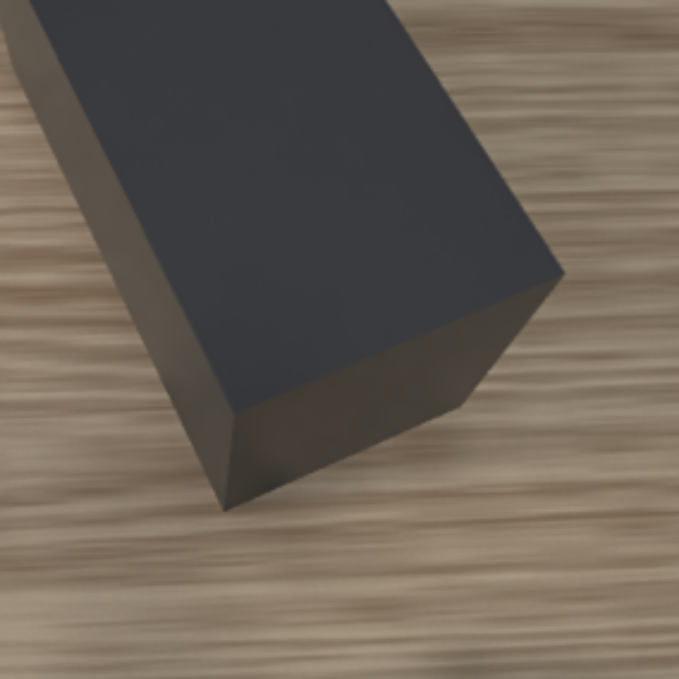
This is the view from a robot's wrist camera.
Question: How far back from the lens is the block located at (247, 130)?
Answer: 130 mm

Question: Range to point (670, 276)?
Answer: 192 mm

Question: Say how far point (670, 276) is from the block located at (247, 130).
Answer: 104 mm

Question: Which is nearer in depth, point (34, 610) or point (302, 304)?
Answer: Point (302, 304)

